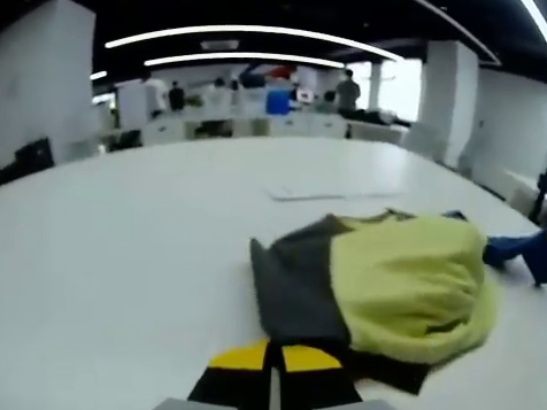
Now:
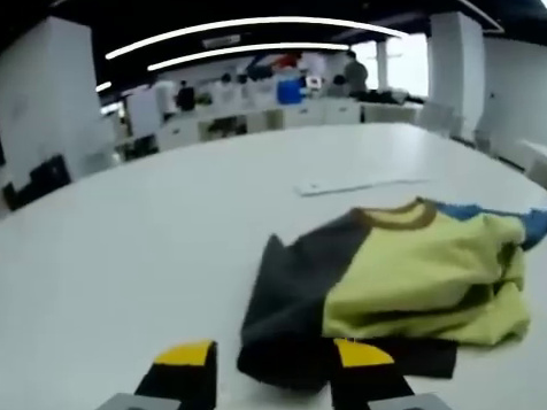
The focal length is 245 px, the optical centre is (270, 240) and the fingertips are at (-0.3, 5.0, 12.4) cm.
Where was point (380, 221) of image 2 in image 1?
[353, 228]
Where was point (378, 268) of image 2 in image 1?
[356, 273]
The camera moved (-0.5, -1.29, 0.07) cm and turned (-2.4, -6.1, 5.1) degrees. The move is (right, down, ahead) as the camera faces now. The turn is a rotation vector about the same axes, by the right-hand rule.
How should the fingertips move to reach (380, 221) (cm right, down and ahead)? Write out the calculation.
Match in image 1: (353, 228)
Lens distortion: too large to triangulate
Depth by eye ≈ 28.8 cm
Right of the camera ≈ 14.0 cm
Down from the camera ≈ -2.4 cm
Offset = (right, down, depth) - fingertips = (14.0, -2.4, 28.8) - (-0.3, 5.0, 12.4) = (14.3, -7.4, 16.4) cm
Between the fingers? no
